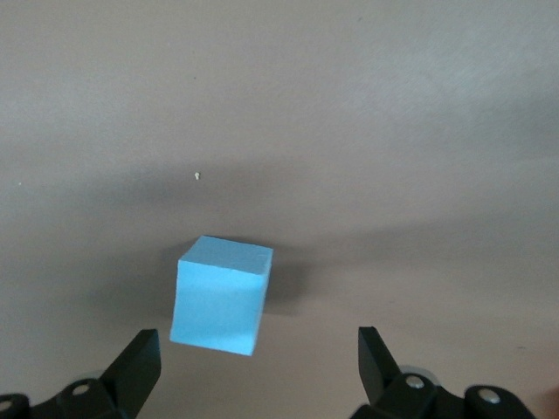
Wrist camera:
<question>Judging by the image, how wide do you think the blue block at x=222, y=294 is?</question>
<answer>6.0 centimeters</answer>
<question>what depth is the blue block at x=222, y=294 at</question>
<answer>22.4 centimeters</answer>
